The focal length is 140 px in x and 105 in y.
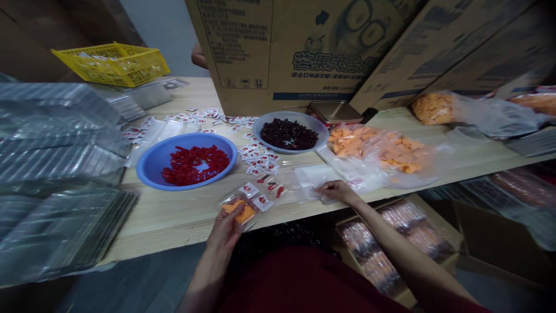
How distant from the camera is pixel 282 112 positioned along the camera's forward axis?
25.38 inches

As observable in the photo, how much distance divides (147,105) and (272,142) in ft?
2.116

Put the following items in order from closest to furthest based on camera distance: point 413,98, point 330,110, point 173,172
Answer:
1. point 173,172
2. point 330,110
3. point 413,98

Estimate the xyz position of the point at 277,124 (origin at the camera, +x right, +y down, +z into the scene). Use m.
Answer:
(-0.016, -0.187, 0.613)

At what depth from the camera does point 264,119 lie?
60.8cm

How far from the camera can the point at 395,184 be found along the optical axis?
46.0cm

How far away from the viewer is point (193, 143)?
495 millimetres

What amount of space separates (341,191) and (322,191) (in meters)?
0.060

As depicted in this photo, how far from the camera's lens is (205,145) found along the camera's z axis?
0.507 metres

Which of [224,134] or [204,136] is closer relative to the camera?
[204,136]

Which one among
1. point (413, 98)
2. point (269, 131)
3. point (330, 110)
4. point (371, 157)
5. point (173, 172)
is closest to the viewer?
point (173, 172)

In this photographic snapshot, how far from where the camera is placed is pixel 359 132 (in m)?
0.637

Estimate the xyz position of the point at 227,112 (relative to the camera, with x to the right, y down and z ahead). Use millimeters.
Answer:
(-258, -275, 652)

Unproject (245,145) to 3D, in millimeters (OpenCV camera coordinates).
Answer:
(-151, -57, 575)

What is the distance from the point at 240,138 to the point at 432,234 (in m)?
1.045

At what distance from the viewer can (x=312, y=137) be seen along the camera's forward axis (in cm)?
60.9

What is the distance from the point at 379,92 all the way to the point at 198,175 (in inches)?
37.75

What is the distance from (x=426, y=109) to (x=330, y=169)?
88.5 cm

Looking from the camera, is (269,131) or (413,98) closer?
(269,131)

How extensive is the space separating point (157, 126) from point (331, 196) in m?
0.753

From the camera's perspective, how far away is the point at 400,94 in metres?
0.787

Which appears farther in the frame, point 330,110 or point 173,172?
point 330,110

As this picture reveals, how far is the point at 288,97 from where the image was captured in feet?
2.087
